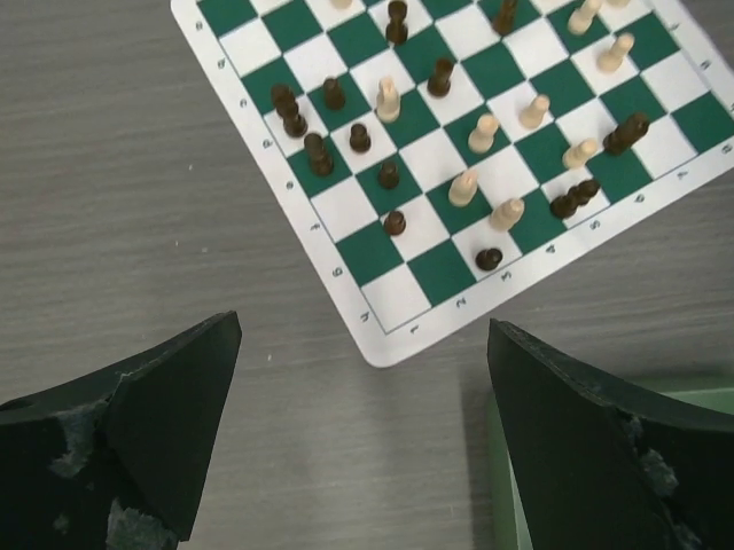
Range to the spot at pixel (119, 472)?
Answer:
About 3.2 inches from the camera.
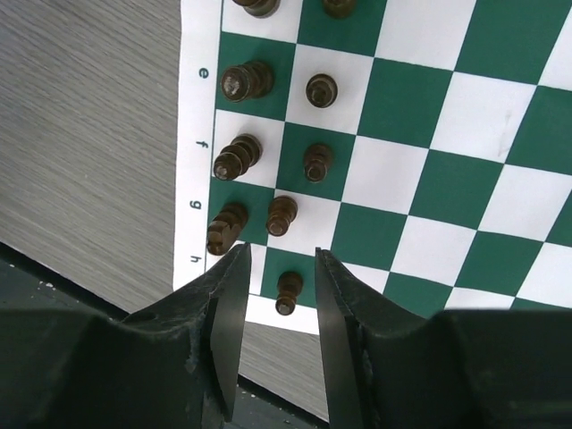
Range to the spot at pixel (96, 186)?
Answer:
About 8.3 inches from the camera.
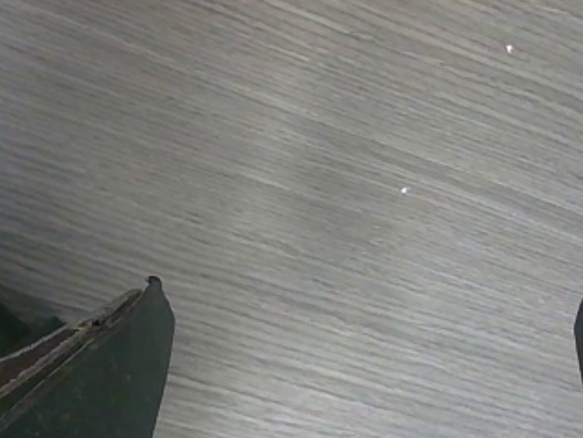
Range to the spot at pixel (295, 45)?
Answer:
About 11.1 inches from the camera.
